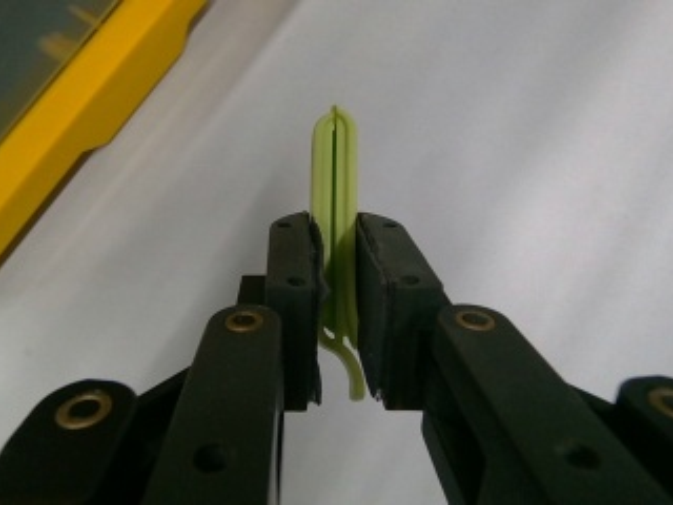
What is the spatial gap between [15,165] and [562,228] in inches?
7.35

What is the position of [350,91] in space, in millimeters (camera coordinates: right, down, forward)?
(5, -62, 176)

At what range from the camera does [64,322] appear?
0.15 metres

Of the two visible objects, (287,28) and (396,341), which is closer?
(396,341)

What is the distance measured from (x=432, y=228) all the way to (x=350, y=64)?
0.07m

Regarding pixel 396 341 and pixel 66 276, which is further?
pixel 66 276

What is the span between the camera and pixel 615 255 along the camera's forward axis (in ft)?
0.53

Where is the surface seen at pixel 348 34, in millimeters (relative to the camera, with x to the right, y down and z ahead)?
(4, -86, 181)

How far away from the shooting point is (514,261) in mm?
162

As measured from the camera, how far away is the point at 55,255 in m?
0.16

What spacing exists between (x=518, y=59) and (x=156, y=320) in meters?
0.17

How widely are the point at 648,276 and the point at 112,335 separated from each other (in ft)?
0.61

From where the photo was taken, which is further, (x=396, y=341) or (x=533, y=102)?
(x=533, y=102)

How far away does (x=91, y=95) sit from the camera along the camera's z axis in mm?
148

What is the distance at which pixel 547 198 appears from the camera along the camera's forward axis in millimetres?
167

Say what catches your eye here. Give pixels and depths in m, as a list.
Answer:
- green clip [335,179]: 0.095 m

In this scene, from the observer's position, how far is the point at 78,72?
149 millimetres

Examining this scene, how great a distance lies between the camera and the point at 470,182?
16.8 centimetres
